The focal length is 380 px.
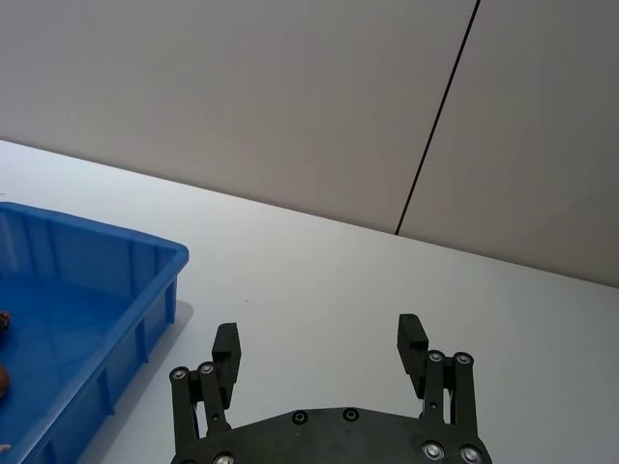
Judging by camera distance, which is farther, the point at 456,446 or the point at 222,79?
the point at 222,79

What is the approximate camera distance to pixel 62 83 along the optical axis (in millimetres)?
543

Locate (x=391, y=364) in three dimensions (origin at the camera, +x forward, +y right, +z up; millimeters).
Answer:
(357, 79, -125)

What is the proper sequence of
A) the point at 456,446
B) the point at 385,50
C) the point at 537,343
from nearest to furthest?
the point at 456,446, the point at 537,343, the point at 385,50

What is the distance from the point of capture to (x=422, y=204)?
0.56 m

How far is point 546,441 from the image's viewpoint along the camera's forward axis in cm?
31.4

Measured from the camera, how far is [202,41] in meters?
0.49

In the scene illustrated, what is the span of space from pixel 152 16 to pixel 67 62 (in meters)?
0.15

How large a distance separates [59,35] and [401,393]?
24.10 inches

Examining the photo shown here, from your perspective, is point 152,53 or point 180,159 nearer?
point 152,53

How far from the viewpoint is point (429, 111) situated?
49.1 cm

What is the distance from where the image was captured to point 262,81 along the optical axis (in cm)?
50.3

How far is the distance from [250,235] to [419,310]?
0.23 m

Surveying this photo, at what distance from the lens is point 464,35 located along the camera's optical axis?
1.462ft

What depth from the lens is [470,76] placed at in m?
0.46

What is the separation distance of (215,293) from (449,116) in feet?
1.19

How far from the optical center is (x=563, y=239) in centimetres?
54.7

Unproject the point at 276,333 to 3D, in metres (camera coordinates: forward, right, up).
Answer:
(0.364, -0.030, -0.097)

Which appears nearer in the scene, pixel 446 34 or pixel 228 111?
pixel 446 34

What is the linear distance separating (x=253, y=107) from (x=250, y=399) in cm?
37.8

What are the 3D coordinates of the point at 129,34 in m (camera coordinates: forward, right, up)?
(0.498, -0.235, 0.262)

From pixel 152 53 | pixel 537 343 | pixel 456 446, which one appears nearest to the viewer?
pixel 456 446

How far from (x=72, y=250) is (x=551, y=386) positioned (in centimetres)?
47.2
